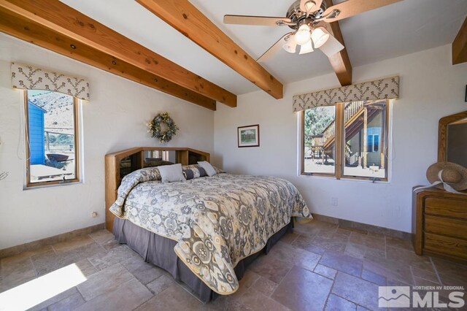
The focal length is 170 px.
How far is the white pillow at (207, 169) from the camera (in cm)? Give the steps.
Edge pixels: (201, 161), (213, 175)
Actual span ≈ 36.2 cm
Span in pixels = √((213 - 201)² + (175 - 161)²) = 18 px
Distance = focal length · actual span / span in pixels = 170 · 36.2 / 18 = 341.9 cm
